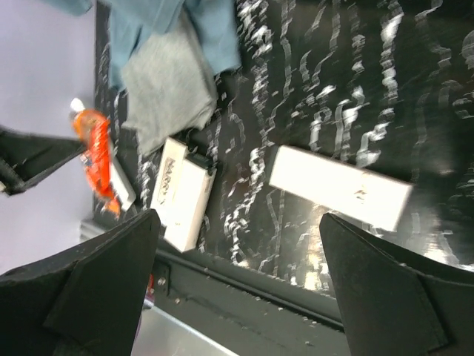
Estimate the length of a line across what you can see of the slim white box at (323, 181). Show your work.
True span ≈ 16.7 cm
Endpoints: (273, 165), (403, 208)
Span in pixels = sqrt((403 - 273)^2 + (208 - 165)^2) = 137 px
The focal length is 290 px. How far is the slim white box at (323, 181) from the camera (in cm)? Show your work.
Distance from the camera = focal length * true span / span in pixels = 290 * 16.7 / 137 = 35.4 cm
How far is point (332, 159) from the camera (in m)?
0.396
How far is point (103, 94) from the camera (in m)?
0.743
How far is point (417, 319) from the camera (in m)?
0.067
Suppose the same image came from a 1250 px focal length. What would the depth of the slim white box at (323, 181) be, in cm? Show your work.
Distance from the camera = focal length * true span / span in pixels = 1250 * 16.7 / 137 = 152.4 cm
